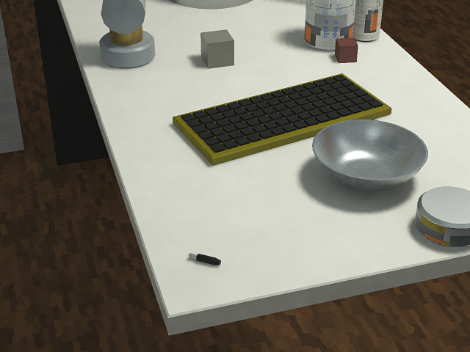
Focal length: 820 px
Tell me the distance between the cube located at (x=346, y=50) and the block located at (x=217, y=48).
Answer:
Roughly 0.7 feet in a straight line.
Which is the far one, the cube located at (x=346, y=50) or point (x=386, y=123)?
Answer:
The cube located at (x=346, y=50) is more distant.
What's the distance from my viewpoint to the bowl located at (x=369, y=154)?
Answer:
I'd estimate 3.7 feet.
The block located at (x=217, y=48) or the plug located at (x=205, y=259), farther from camera?
Answer:
The block, I'd say.
I wonder if point (x=69, y=54) is further away from the camera than point (x=164, y=192). (Y/N)
Answer:
Y.
